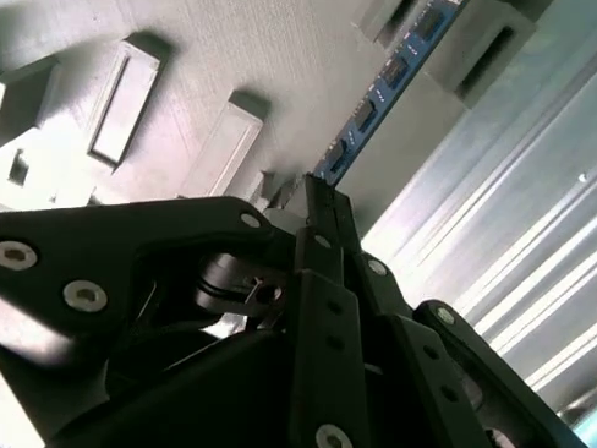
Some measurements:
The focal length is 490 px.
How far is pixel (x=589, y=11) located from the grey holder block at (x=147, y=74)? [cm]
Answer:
17.9
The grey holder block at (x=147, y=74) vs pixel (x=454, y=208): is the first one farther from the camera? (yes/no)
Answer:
no
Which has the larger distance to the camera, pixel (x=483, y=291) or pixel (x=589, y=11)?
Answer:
pixel (x=483, y=291)
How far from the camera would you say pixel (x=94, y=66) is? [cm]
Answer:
20.5
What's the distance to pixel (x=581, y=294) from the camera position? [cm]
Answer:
26.7
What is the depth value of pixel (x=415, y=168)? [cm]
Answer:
22.7
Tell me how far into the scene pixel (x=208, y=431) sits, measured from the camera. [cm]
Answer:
6.5
